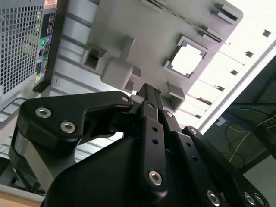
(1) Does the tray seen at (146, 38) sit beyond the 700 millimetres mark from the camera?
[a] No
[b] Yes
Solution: a
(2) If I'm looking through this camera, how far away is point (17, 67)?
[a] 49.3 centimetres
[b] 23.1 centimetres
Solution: b
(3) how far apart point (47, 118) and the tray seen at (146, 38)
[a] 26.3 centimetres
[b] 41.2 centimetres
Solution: a
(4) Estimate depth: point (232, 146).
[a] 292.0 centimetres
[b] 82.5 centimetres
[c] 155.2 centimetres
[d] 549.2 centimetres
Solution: c
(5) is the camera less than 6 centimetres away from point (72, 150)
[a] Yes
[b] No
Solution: b
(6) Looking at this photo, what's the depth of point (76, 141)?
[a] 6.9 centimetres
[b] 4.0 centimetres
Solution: a
